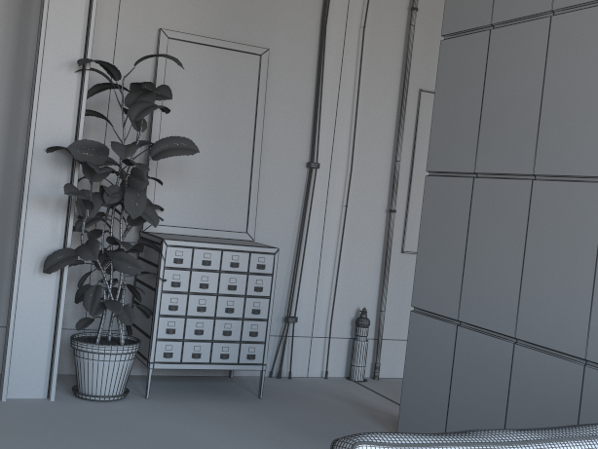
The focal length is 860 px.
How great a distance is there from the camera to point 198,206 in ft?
20.2

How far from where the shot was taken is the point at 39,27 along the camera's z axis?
17.0 ft

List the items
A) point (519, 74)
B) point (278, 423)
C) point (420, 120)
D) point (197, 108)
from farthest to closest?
1. point (420, 120)
2. point (197, 108)
3. point (278, 423)
4. point (519, 74)

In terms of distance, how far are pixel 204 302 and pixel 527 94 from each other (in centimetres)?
249

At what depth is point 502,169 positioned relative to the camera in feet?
14.7

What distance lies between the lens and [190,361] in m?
5.64

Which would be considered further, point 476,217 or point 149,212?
point 149,212

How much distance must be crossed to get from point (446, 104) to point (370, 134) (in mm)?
1788

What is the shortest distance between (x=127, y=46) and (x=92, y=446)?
9.22ft

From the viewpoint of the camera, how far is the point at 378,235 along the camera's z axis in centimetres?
688

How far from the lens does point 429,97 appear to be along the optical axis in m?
6.97

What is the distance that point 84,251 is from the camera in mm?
4960

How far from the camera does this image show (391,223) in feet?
22.5

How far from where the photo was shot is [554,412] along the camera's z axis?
13.0 ft

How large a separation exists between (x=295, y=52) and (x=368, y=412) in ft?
8.85

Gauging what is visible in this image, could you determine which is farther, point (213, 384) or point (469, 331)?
point (213, 384)

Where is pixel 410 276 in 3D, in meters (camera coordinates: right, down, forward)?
(0.91, 0.42, 7.03)

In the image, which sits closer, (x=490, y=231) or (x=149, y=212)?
(x=490, y=231)

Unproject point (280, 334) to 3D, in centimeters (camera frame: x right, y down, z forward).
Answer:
(-14, 84, 661)

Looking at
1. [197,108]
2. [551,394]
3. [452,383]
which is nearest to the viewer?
[551,394]

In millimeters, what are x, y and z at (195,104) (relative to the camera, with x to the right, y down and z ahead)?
(-733, -850, 6153)

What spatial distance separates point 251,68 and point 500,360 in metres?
3.02

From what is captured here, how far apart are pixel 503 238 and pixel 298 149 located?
2464 mm
